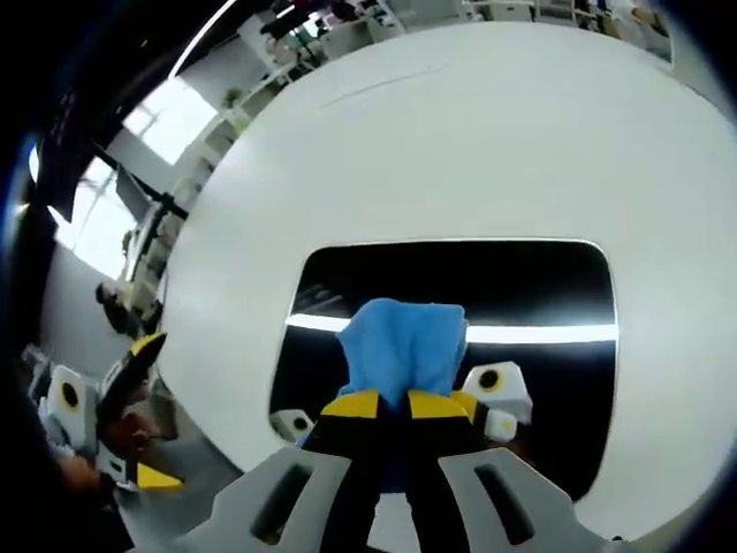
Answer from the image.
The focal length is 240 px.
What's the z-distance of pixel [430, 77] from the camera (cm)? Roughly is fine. 28 cm
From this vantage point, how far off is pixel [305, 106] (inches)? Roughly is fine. 18 in
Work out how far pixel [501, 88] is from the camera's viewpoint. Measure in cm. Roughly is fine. 21 cm
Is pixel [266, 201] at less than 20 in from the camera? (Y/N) Y
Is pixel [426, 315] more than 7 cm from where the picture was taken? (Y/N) Y
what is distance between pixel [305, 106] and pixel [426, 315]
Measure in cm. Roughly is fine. 58 cm
